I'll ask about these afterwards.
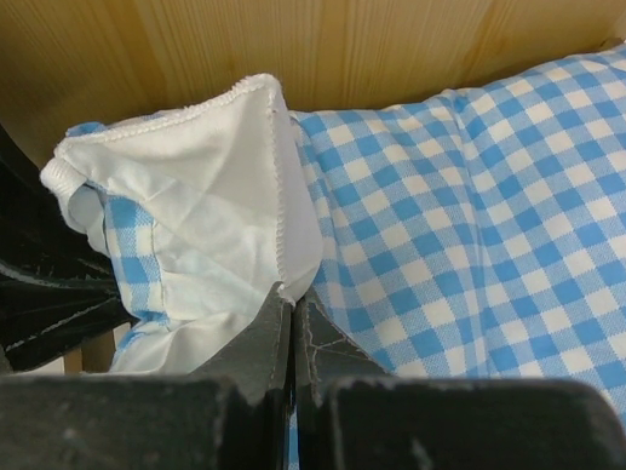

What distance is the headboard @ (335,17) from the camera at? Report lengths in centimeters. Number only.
21.8
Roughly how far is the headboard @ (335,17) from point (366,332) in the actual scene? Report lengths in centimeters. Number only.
14.2
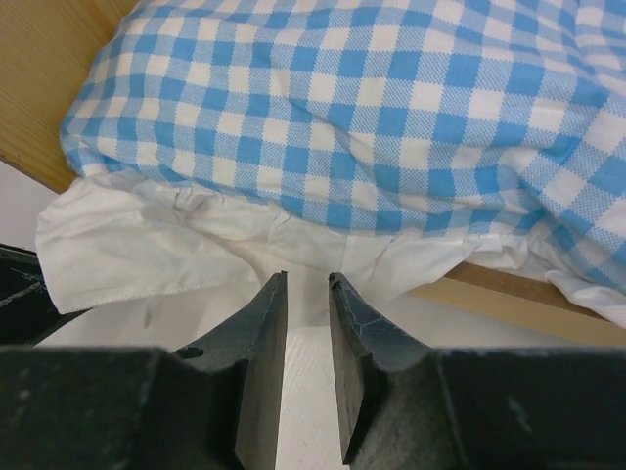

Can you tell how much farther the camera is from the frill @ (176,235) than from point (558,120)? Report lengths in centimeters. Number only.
5.3
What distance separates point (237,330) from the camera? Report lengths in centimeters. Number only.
8.8
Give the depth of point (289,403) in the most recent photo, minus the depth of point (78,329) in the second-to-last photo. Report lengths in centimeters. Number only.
3.6
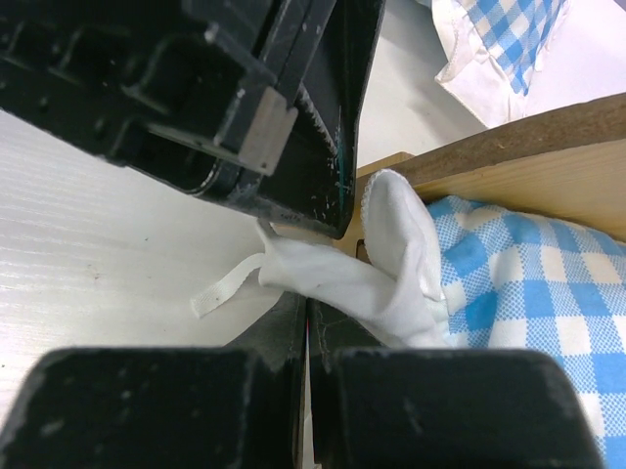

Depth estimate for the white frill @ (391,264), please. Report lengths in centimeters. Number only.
10.3
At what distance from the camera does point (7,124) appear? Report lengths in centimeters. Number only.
15.9
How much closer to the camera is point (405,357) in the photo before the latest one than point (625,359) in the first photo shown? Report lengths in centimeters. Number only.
12.9
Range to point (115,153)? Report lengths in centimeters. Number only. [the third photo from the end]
13.3
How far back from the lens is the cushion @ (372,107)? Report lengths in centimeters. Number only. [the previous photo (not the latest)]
15.4
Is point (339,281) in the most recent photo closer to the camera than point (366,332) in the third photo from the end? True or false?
True
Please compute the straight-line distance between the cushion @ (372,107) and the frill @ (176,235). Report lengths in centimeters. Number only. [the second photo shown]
11.6
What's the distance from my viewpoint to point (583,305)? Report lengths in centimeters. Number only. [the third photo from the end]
21.2
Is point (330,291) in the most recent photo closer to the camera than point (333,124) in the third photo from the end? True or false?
True
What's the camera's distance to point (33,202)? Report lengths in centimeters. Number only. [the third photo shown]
16.1
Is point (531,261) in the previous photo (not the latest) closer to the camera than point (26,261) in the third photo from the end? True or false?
False
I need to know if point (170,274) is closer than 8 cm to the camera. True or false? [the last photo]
False
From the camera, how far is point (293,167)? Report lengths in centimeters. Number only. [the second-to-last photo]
18.2
